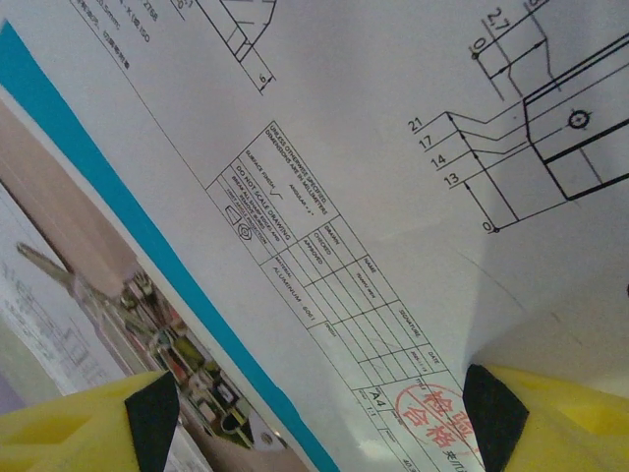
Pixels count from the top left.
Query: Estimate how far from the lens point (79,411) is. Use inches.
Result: 2.8 inches
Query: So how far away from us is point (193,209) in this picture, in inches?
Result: 4.7 inches
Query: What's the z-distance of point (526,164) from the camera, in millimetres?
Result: 66 millimetres
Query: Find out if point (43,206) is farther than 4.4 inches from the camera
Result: yep
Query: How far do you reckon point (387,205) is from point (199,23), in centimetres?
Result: 6.0 centimetres
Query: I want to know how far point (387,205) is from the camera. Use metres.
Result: 0.084 metres
